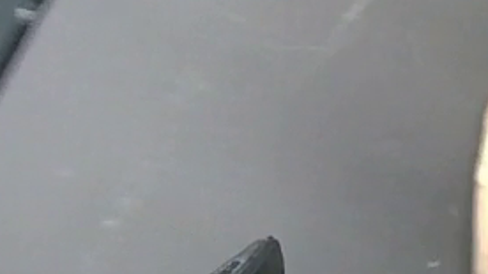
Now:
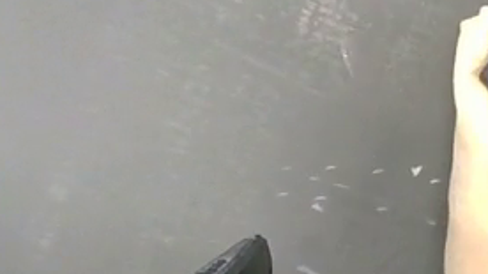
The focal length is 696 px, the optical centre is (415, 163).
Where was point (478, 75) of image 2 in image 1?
moved
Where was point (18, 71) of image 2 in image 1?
out of view
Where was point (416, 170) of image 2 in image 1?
out of view
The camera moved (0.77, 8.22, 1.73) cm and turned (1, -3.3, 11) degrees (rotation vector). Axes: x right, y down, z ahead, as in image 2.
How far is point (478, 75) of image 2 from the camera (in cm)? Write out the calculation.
Same point in image 1: it moved, so can't triangulate
Estimated depth ≈ 17.0 cm
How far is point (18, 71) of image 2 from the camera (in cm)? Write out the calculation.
Same point in image 1: out of view, so can't triangulate
Estimated depth ≈ 18.2 cm
